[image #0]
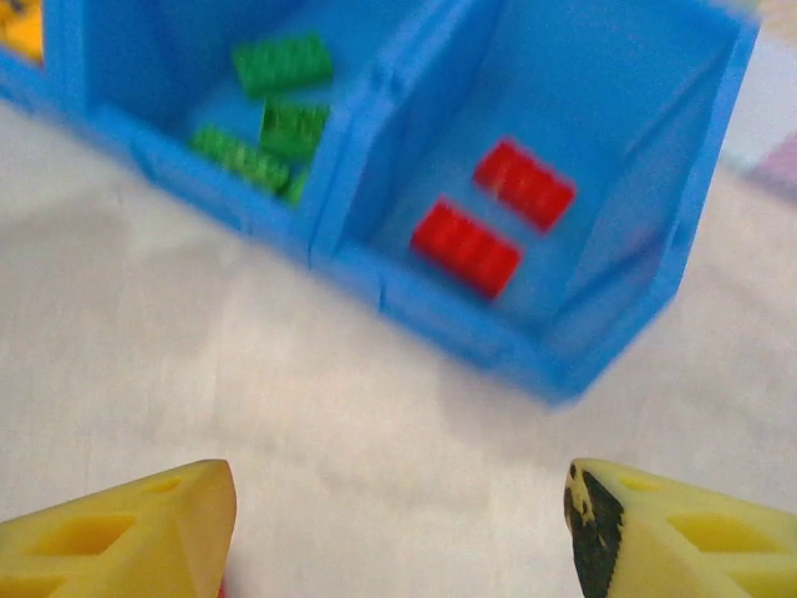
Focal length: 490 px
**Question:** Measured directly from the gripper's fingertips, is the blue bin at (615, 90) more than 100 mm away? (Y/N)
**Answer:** Y

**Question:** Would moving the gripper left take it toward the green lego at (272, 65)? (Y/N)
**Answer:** Y

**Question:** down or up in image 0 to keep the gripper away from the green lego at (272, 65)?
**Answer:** down

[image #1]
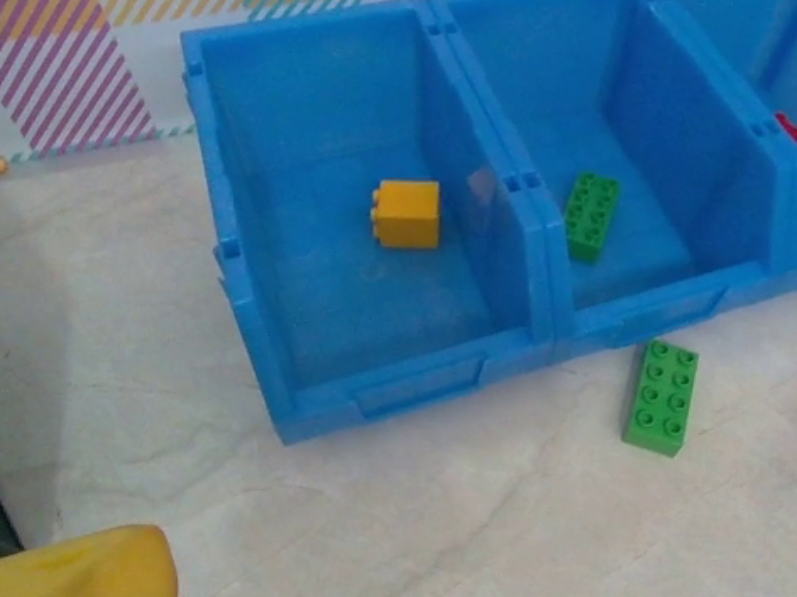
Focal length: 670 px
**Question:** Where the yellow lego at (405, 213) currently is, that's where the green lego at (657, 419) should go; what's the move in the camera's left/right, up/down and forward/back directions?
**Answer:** 151 mm to the left, 125 mm up, 49 mm forward

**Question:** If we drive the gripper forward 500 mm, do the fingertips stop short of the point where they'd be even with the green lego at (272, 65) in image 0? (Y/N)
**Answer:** N

